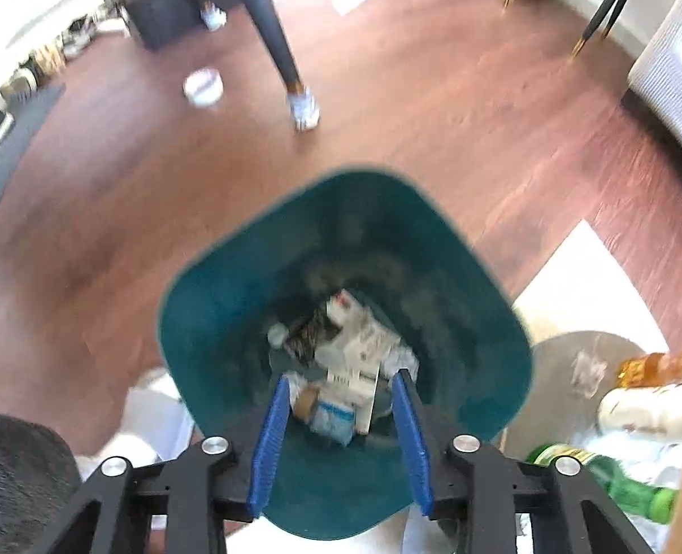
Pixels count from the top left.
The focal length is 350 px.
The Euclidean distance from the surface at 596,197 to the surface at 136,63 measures 120.1 cm.
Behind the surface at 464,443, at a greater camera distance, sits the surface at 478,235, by 46.4 cm.
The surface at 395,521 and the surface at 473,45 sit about 103.5 cm from each other.
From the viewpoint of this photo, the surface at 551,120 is 62.8 cm away.
